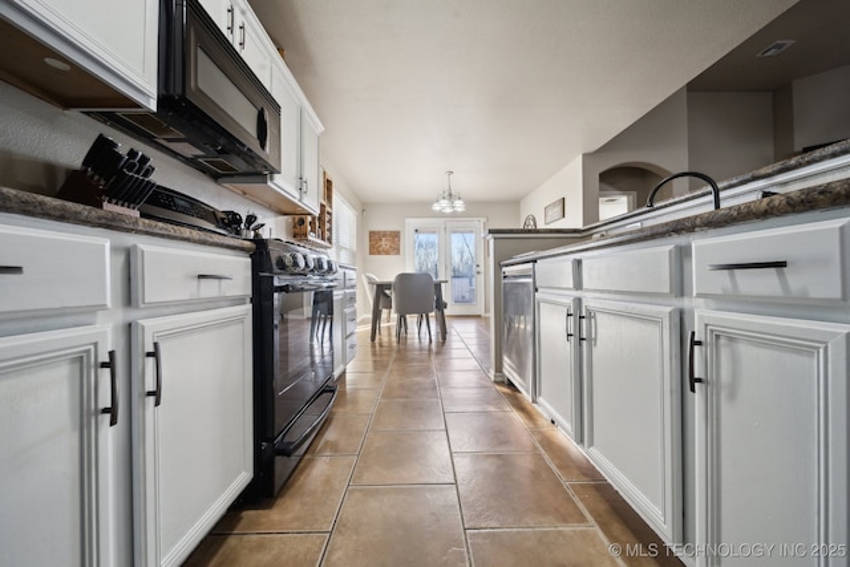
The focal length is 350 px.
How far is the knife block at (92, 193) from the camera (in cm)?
93.1
